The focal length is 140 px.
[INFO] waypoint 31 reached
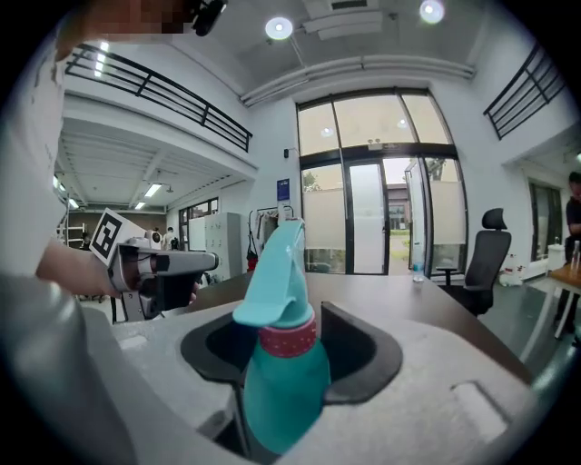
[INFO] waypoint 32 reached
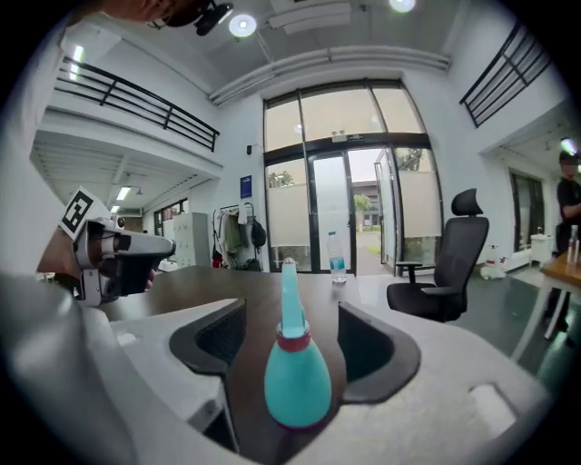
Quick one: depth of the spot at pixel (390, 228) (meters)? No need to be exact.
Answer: It's 2.3 metres away.
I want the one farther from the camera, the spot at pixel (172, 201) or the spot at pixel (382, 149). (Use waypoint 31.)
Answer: The spot at pixel (172, 201) is deeper.
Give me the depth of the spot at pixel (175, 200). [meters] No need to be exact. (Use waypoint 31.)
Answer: Roughly 4.3 metres from the viewpoint.
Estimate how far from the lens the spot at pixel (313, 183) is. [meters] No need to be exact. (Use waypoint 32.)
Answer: The spot at pixel (313, 183) sits about 2.5 metres away.
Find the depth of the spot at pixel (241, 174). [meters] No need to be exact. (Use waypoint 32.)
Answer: The camera is 2.6 metres from the spot at pixel (241, 174).
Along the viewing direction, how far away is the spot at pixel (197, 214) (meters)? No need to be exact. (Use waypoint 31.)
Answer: Estimated at 4.3 metres.
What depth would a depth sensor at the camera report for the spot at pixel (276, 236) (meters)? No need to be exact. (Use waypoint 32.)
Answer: Maybe 2.8 metres.
